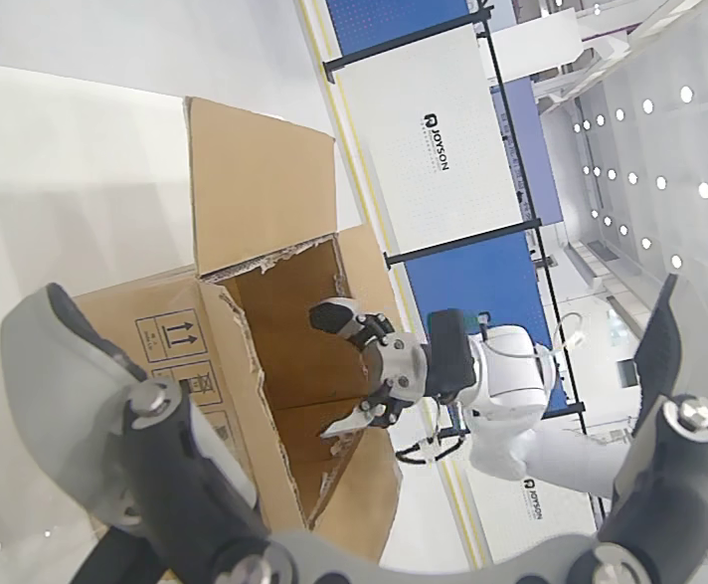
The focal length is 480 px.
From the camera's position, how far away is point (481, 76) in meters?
2.844

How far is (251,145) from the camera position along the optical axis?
38.8 centimetres

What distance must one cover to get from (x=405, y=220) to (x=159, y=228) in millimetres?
2827

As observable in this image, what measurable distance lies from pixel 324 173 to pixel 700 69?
650.9 cm

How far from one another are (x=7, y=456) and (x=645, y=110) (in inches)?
302.05

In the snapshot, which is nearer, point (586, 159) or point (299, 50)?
point (299, 50)

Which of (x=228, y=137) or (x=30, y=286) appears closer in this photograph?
(x=228, y=137)

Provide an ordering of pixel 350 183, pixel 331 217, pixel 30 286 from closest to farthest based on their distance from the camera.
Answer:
pixel 30 286 → pixel 331 217 → pixel 350 183

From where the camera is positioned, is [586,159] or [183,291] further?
[586,159]

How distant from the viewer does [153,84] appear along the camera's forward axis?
1.571m

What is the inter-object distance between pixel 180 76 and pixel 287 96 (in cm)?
90.6

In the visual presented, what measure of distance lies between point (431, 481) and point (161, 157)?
3306 mm

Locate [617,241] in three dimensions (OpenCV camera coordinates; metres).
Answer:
(4.075, -0.774, 6.840)

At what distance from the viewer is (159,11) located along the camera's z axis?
5.469 ft

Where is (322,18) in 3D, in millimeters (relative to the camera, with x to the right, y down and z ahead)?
(-214, -1769, 3027)

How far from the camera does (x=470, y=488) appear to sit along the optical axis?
3.827 meters

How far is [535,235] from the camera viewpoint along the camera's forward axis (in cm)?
312.7

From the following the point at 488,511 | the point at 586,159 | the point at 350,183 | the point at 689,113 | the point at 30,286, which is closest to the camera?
the point at 30,286

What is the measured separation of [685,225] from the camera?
5.938 metres

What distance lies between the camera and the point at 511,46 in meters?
4.893

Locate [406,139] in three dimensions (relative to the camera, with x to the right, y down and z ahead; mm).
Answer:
(340, -1012, 3112)

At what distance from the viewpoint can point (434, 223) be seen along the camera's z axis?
322.5 cm

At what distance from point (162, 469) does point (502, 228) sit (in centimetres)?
319.6
